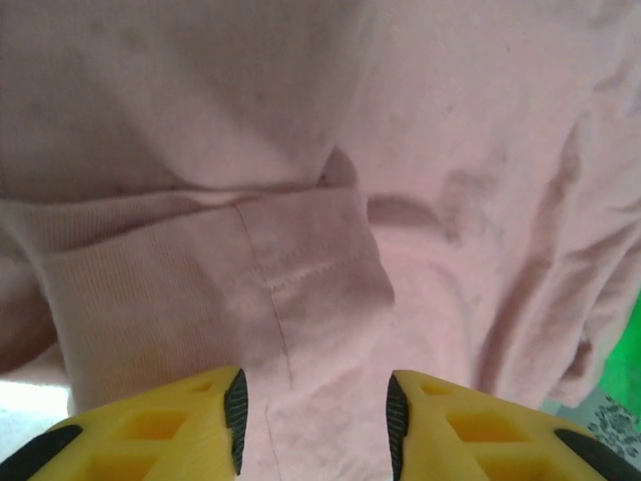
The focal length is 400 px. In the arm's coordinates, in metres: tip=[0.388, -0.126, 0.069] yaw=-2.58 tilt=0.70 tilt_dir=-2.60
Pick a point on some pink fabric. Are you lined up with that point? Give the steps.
Pink fabric: pixel (324, 195)
Where the gripper would land, going straight down: (273, 347)
Error right in the picture ≈ 0.037 m
Error up in the picture ≈ 0.029 m
Picture right, in the arm's axes = (cos(yaw), sin(yaw)) = (cos(-2.58), sin(-2.58)) = (-0.846, -0.533)
Picture up, in the arm's axes = (-sin(yaw), cos(yaw)) = (0.533, -0.846)
Move = error right × picture right + error up × picture up = 0.037 × (-0.846, -0.533) + 0.029 × (0.533, -0.846) = (-0.016, -0.044) m
New position = tip + move = (0.388, -0.126) + (-0.016, -0.044) = (0.372, -0.170) m
Length of the move = √((-0.016)² + (-0.044)²) = 0.047 m
Lined up (within 0.02 m)? 0.047 ≥ 0.02, so no
